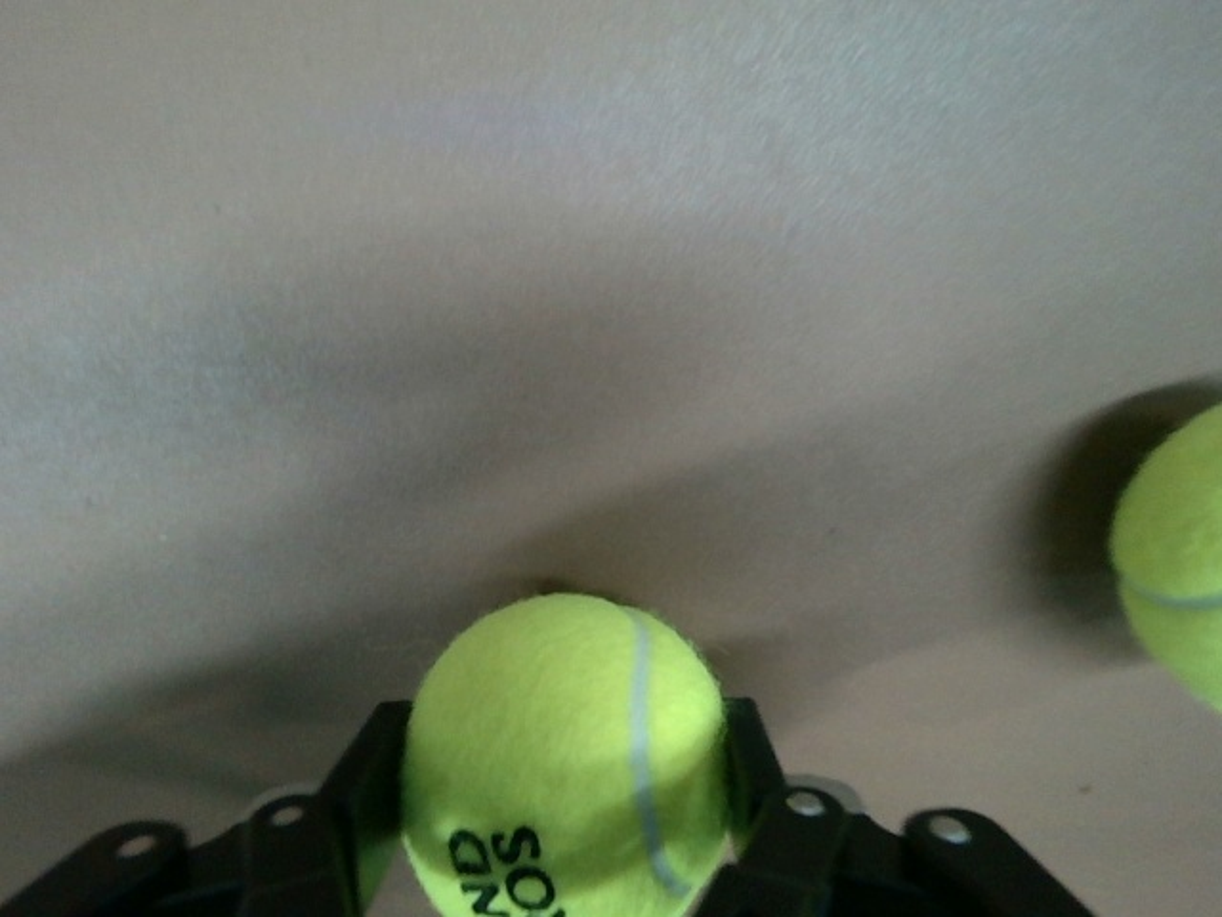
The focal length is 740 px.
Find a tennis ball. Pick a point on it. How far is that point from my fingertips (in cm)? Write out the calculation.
Where the fingertips would meet: pixel (567, 730), depth ≈ 16.4 cm
Tennis ball: pixel (566, 759), depth ≈ 12.4 cm
Ahead = object depth − fingertip depth = 12.4 − 16.4 = -4.0 cm
Right of the fingertips ≈ 0.2 cm
Down from the fingertips ≈ -1.0 cm
Total distance = √(ahead² + right² + down²) = √((-4.0)² + 0.2² + (-1.0)²) = 4.1 cm
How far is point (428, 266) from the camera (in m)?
0.152
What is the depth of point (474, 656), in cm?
14.1
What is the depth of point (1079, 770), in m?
0.189
